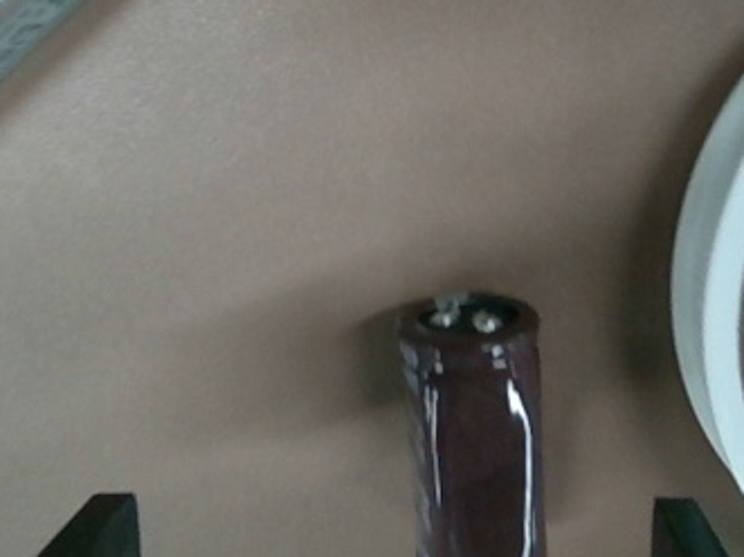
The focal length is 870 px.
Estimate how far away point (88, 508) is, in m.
0.142
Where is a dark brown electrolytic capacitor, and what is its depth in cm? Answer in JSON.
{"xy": [473, 448], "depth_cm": 17.6}
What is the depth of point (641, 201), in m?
0.191
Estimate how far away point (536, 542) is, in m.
0.184
